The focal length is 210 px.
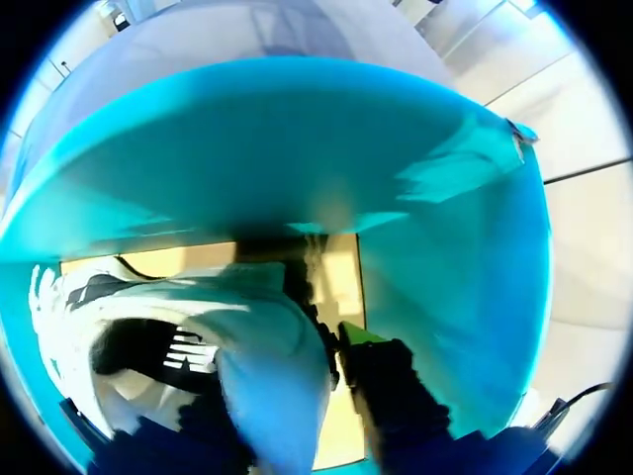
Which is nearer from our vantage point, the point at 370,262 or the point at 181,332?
the point at 181,332

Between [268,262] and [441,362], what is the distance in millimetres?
123

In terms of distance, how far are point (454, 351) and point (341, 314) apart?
3.95 inches

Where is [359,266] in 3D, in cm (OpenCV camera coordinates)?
(3.4, 1.9, 15.9)

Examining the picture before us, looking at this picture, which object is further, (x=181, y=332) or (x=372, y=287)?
(x=372, y=287)

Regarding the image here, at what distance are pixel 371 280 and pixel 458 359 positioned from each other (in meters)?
0.09

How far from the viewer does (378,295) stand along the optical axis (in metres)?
0.13

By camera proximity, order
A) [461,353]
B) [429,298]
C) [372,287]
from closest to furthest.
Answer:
[461,353], [429,298], [372,287]

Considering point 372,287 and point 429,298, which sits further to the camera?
point 372,287

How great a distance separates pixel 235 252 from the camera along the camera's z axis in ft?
0.48

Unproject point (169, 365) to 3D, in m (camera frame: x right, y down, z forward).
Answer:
(-0.091, 0.078, 0.090)

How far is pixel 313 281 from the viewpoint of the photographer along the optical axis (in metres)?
0.15

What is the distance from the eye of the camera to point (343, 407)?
5.92 inches

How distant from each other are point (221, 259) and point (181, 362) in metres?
0.08

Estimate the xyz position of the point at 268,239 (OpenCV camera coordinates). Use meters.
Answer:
(-0.034, -0.001, 0.149)

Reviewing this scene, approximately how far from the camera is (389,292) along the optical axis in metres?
0.12

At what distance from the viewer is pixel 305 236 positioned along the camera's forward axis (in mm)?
154

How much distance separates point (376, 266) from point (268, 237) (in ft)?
0.25

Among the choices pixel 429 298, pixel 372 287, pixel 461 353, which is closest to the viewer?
pixel 461 353

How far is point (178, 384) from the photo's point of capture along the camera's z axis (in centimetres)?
8.2

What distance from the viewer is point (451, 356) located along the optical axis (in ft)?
0.21

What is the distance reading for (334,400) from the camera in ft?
0.49

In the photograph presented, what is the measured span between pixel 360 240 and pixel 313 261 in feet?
0.13
